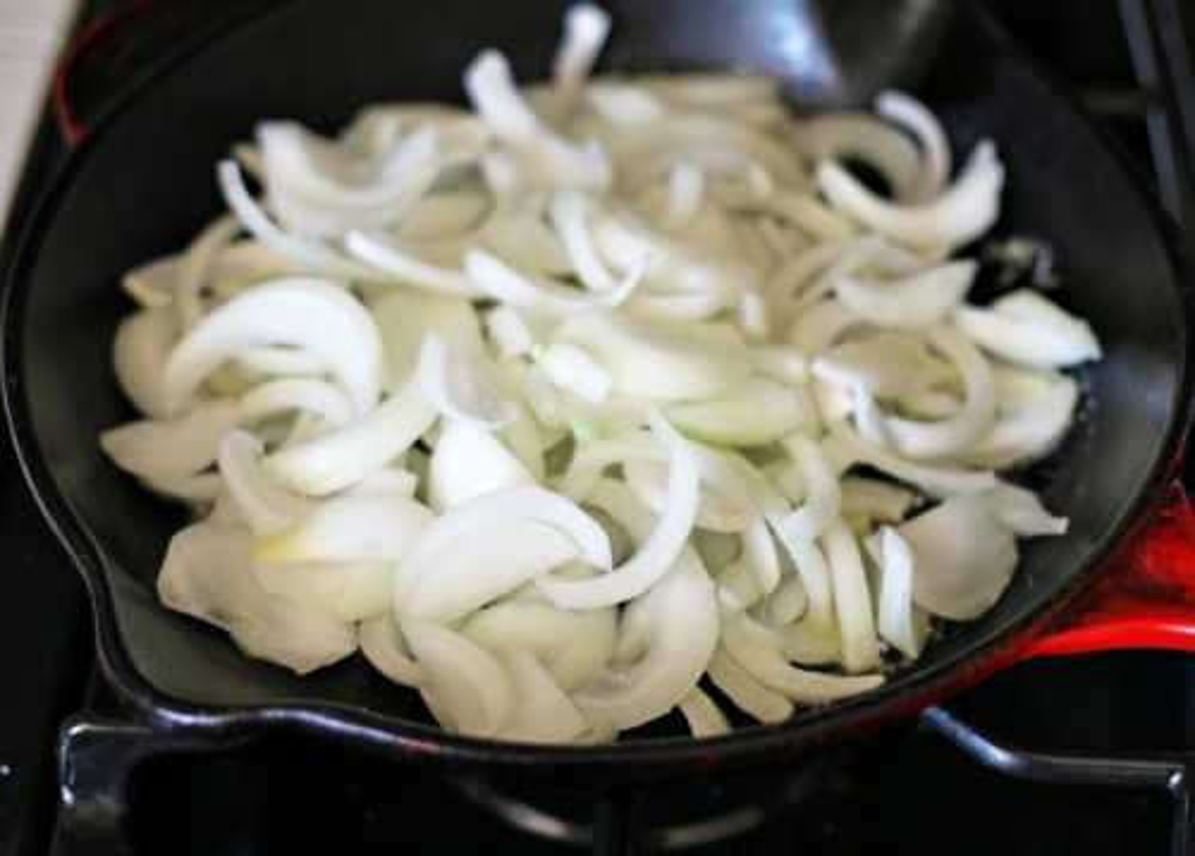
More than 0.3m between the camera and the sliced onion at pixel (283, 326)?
Yes

